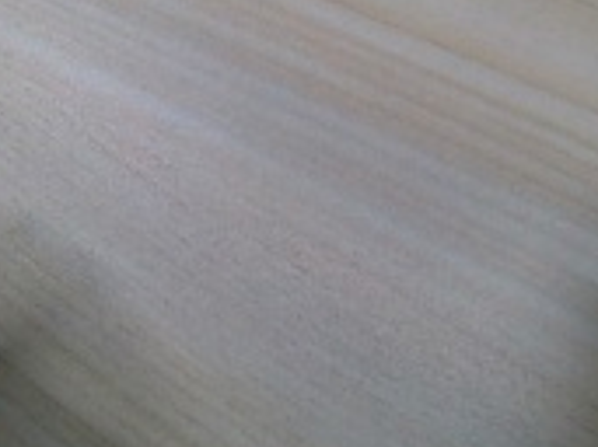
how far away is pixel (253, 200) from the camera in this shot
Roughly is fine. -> 0.11 metres
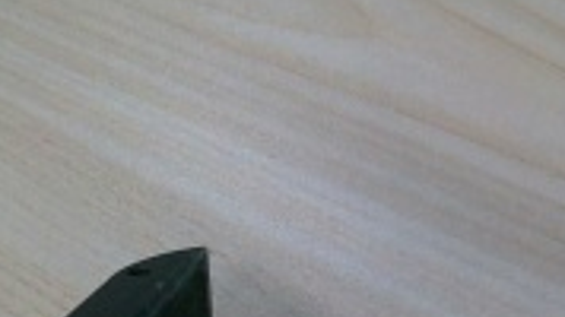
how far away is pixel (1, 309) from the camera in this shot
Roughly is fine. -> 0.12 metres
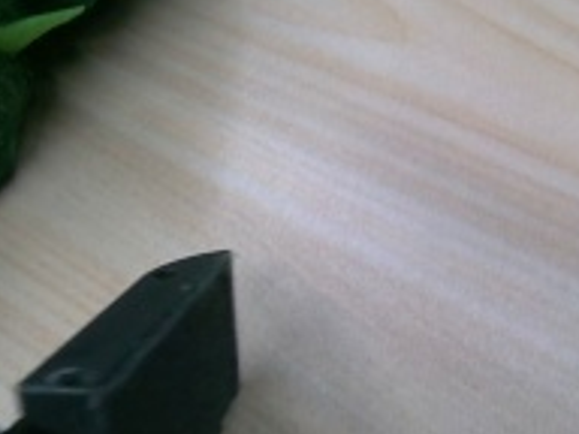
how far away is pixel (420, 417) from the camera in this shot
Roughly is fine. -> 0.10 metres
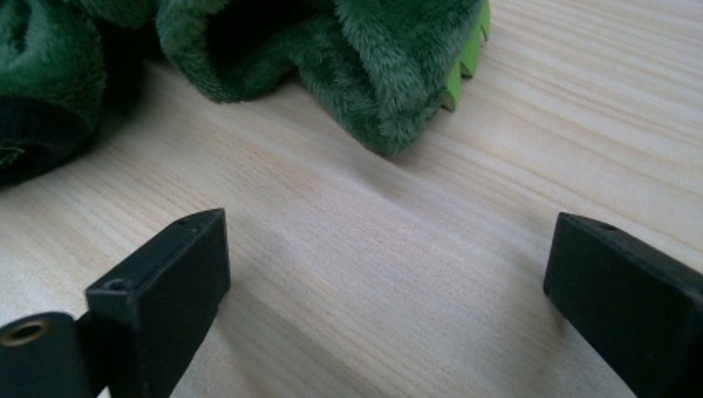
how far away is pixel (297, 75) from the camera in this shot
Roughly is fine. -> 0.14 metres
